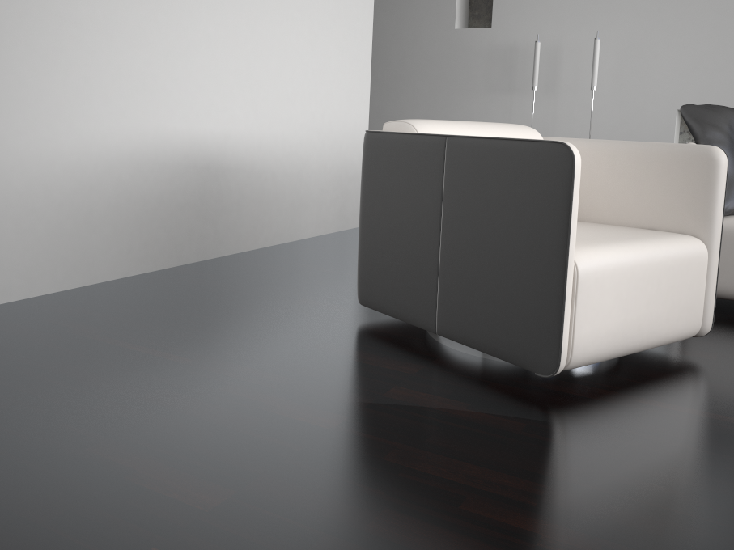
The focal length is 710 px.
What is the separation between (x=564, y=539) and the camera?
127cm

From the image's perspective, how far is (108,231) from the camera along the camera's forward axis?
286 centimetres

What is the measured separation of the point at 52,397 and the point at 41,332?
0.56 metres

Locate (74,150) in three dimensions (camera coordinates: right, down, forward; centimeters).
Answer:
(-111, -47, 265)

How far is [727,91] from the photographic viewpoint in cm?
482

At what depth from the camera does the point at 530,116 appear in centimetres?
550

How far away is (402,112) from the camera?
19.7 ft

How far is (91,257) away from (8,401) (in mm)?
1201

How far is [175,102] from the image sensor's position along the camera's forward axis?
3065 mm

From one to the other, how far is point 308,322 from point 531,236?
90 cm

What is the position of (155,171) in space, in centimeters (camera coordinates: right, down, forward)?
(-91, -44, 303)

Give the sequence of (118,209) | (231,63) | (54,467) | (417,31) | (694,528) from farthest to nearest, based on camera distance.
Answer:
(417,31) → (231,63) → (118,209) → (54,467) → (694,528)

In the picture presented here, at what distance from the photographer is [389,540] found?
1.23 metres

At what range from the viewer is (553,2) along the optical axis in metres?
5.26

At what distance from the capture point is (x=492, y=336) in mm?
2024

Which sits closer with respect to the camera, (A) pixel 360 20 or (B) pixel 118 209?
(B) pixel 118 209

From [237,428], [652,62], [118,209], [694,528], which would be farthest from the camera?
[652,62]

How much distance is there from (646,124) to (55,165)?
4112 millimetres

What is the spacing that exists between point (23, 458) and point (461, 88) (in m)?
4.90

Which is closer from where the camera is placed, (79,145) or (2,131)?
(2,131)

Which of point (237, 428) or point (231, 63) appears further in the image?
point (231, 63)

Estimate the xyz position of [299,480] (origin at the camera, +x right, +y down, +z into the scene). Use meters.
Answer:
(-0.13, 0.39, 1.41)

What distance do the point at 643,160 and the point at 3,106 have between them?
2.17 m
